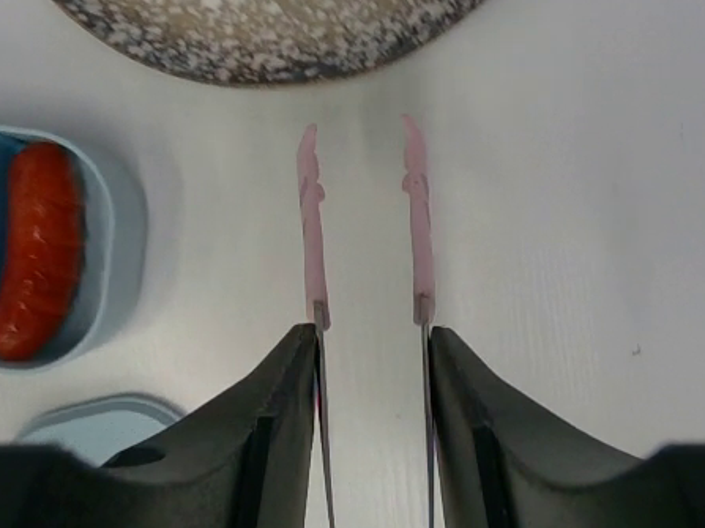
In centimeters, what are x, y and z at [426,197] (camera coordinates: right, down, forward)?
(3.5, -3.1, 29.0)

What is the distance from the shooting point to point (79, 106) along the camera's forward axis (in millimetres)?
296

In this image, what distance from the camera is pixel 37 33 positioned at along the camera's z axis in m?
0.296

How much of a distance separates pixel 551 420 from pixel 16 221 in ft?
0.829

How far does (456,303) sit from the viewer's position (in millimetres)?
291

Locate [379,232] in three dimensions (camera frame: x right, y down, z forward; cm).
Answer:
(1.3, -1.5, 29.2)

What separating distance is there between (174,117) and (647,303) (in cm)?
24.1

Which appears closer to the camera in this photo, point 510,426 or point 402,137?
point 510,426

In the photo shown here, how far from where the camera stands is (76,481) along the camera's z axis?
0.039 metres

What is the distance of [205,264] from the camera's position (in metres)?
0.297

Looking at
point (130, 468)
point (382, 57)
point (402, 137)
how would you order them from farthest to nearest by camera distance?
point (402, 137) > point (382, 57) > point (130, 468)

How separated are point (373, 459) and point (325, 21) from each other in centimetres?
20.6

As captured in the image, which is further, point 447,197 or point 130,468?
point 447,197

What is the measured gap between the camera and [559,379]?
0.291 metres

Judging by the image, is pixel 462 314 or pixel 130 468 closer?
pixel 130 468

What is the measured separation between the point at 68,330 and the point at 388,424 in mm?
155

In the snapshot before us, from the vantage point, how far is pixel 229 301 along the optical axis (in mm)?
297

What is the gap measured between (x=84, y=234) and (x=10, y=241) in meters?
0.031

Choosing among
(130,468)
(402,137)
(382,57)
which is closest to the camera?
(130,468)

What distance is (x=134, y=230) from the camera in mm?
281

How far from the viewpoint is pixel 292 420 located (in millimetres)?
104

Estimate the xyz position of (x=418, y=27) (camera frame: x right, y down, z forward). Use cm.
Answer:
(2.9, -10.4, 27.0)

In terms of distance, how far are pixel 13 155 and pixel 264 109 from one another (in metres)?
0.112
